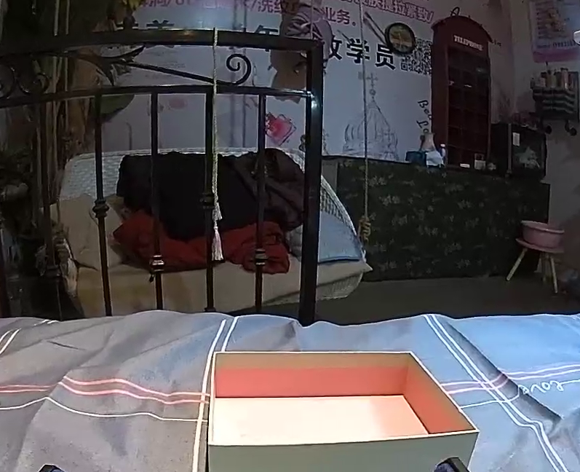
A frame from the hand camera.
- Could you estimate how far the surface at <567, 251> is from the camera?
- ~2.87 m
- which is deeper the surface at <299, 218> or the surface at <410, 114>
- the surface at <410, 114>
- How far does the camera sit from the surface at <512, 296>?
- ~2.54 m
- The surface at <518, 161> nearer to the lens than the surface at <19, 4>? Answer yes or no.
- no
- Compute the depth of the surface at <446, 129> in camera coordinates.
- ~3.06 m
